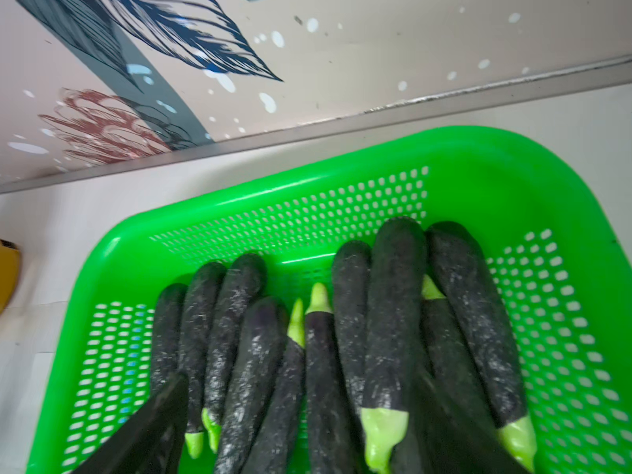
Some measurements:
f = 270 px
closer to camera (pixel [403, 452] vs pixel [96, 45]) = Pixel [403, 452].
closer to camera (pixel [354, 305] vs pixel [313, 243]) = Pixel [354, 305].
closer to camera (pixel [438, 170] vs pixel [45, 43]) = Pixel [438, 170].
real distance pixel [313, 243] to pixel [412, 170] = 10.9 centimeters.
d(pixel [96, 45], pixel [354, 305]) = 38.3 centimeters.
